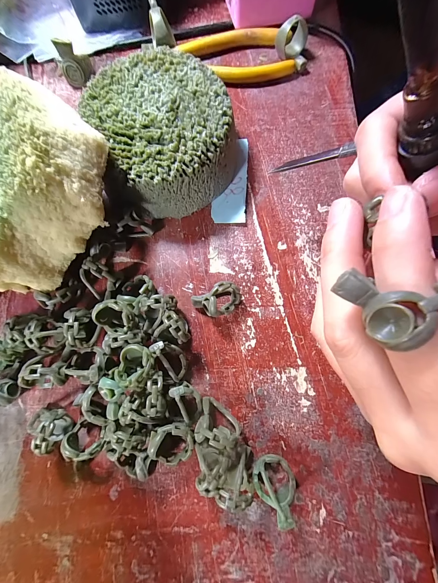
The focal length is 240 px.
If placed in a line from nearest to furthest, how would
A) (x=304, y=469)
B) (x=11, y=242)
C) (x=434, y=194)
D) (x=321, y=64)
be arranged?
(x=434, y=194) < (x=11, y=242) < (x=304, y=469) < (x=321, y=64)

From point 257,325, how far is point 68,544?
0.18m

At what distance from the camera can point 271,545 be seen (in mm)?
147

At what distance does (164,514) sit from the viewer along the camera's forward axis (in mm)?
152

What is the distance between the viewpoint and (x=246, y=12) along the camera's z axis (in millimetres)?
201

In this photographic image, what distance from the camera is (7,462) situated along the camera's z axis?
0.16 m

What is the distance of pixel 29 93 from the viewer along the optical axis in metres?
0.12

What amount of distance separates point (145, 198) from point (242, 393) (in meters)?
0.15

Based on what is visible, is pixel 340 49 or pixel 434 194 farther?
pixel 340 49

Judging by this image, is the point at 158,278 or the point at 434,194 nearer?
the point at 434,194

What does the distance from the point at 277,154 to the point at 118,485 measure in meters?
0.26

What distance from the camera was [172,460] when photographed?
0.14 m

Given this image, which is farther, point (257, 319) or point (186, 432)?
point (257, 319)

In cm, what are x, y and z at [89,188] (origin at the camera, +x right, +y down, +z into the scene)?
(-7.1, -5.7, 13.5)

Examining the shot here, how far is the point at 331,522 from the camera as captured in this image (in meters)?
0.15

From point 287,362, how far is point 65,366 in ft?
0.48

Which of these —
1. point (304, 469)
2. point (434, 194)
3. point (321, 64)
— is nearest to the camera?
point (434, 194)

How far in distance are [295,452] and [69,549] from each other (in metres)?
0.15

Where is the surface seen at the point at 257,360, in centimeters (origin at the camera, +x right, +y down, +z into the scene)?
(2.6, 4.7, 16.7)

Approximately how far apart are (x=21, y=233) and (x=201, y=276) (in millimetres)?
109

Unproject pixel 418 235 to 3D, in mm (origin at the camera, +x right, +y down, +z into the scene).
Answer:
(54, -15, 67)

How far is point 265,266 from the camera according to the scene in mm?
180

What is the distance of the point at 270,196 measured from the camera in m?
0.19
